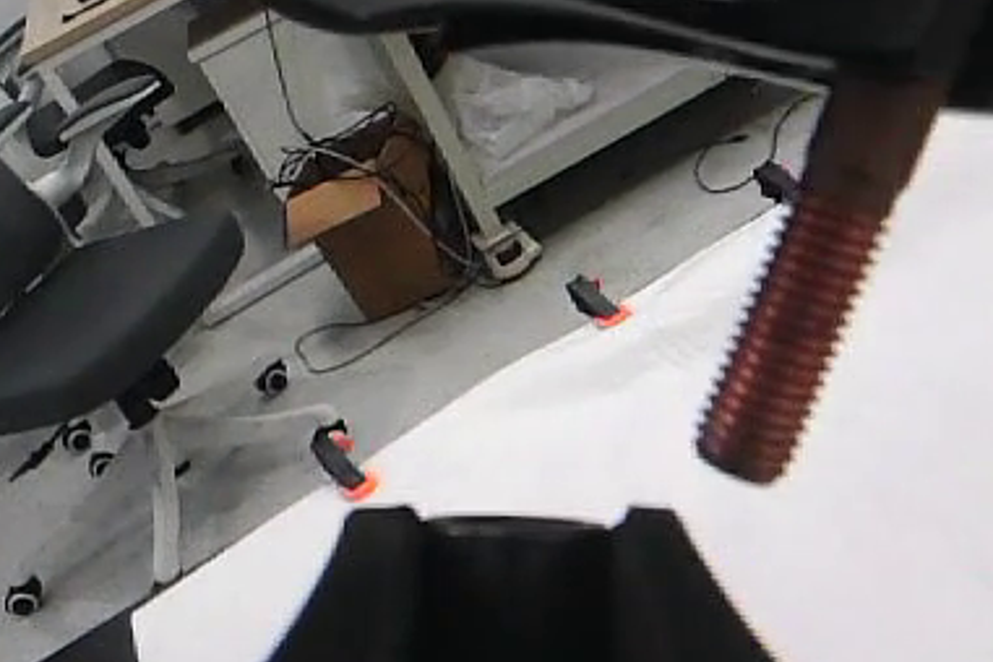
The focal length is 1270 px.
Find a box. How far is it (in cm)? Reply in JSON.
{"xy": [381, 251], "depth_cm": 225.9}
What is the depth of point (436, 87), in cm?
241.6
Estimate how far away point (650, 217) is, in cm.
224.8
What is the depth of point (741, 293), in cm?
63.6
